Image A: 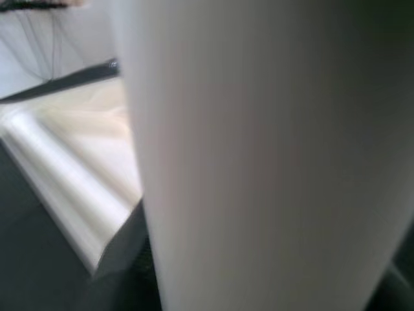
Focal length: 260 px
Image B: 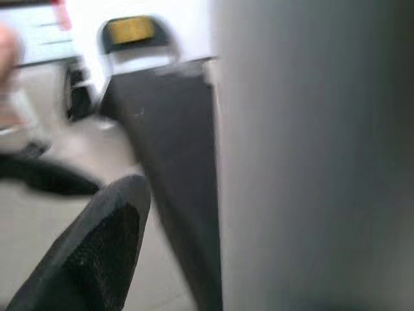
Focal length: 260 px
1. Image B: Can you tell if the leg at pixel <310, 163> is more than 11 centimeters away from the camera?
no
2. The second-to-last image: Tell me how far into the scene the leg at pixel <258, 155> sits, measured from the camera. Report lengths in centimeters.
4.9
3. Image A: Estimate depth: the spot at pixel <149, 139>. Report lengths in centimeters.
6.0
